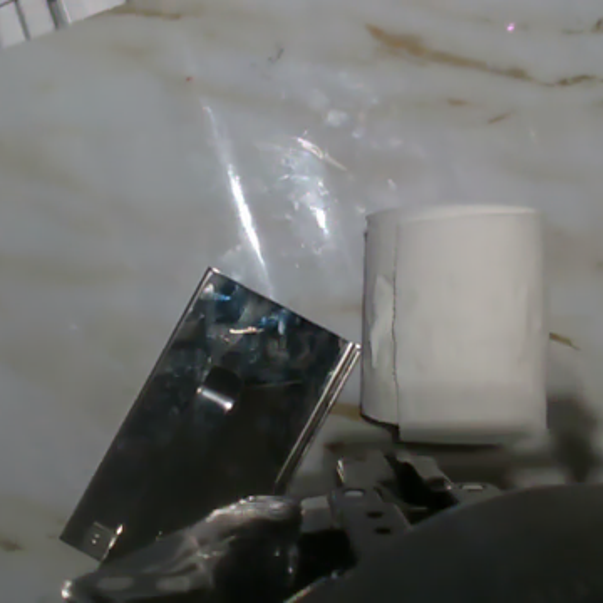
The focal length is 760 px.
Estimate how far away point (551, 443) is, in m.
0.433
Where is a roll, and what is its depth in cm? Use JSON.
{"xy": [453, 302], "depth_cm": 37.9}
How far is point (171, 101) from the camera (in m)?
0.444
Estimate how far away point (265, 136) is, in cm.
44.0
